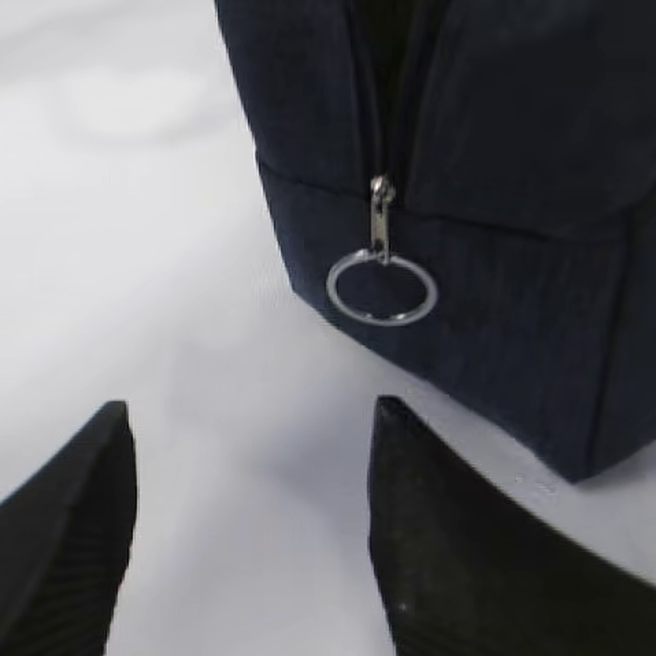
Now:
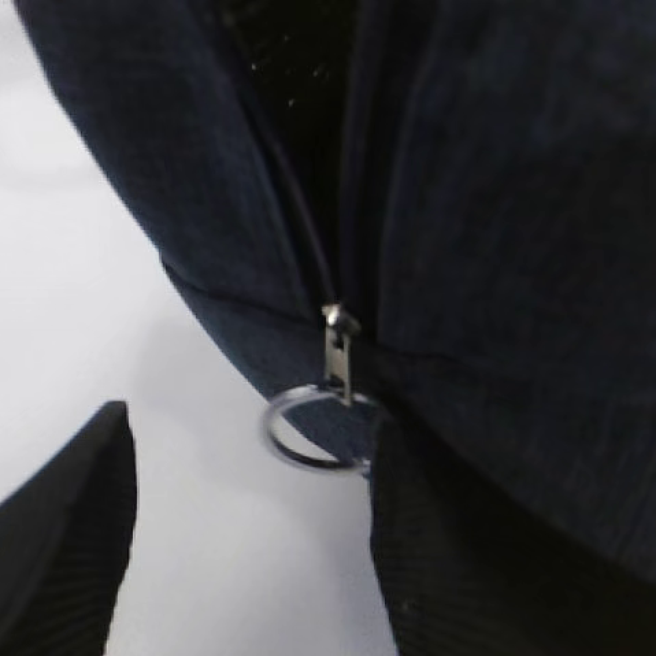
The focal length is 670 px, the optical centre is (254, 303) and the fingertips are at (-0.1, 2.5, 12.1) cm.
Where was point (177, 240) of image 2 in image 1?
[277, 133]
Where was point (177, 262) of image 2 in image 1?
[271, 155]
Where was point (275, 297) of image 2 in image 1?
[338, 177]
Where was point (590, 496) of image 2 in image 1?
[535, 320]
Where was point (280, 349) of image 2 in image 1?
[335, 222]
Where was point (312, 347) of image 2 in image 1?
[360, 216]
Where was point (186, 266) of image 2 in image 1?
[277, 158]
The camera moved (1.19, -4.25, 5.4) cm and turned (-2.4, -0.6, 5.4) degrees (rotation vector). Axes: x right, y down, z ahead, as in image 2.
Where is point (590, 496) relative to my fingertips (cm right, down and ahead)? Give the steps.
Match in image 1: (535, 320)
Lens distortion: small
Corrected for the turn = (535, 320) rotated by (2.4, 0.6, -5.4) degrees = (542, 265)
Disparity in y = 265 - 496 = -231 px
Pixels from centre = 265 - 303 = -38 px
Depth = (focal length * move down - pixels from centre * move ahead) / disparity = (670 * (-4.25) - (-38) * 5.4) / (-231) = (-2847.5 - (-205.2)) / (-231) = -2642.3 / (-231) = 11.4 cm
Right of the camera = (x - centre x) * depth / focal length = (590 - 254) * 11.4 / 670 = 5.7 cm
Down from the camera = (y - centre y) * depth / focal length = (496 - 303) * 11.4 / 670 = 3.3 cm
Offset = (right, down, depth) - fingertips = (5.7, 3.3, 11.4) - (-0.1, 2.5, 12.1) = (5.8, 0.8, -0.7) cm
Would the fingertips close on that exact spot? no
